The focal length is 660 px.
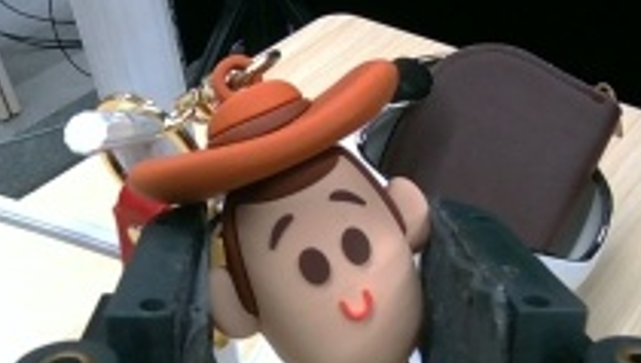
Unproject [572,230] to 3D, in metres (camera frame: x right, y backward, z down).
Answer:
(0.113, -0.308, 0.022)

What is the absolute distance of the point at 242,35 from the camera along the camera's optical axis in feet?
4.864

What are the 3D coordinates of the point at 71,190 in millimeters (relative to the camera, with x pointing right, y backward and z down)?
(-165, -428, 6)

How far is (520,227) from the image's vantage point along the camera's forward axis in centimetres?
30.3

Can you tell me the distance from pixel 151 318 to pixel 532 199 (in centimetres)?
26.0

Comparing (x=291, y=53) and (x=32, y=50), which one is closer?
(x=291, y=53)

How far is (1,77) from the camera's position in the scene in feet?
4.933

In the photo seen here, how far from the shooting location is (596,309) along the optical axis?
13.50 inches

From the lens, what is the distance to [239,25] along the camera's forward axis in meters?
1.465

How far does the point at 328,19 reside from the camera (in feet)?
1.923

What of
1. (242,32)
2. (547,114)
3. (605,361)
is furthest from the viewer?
(242,32)

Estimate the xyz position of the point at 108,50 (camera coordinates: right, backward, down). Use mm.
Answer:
(-46, -141, -28)

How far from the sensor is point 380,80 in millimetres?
86

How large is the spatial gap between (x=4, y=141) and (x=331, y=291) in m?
1.633

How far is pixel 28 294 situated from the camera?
1.182 feet

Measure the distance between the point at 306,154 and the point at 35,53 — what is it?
75.45 inches

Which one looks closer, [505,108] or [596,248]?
[596,248]

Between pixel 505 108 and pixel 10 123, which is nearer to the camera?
pixel 505 108

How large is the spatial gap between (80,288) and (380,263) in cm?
32.1

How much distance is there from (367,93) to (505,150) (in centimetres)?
23.4

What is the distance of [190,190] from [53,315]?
1.009ft

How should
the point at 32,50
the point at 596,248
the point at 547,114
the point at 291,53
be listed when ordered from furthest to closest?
the point at 32,50, the point at 291,53, the point at 547,114, the point at 596,248

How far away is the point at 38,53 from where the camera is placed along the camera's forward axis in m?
1.791
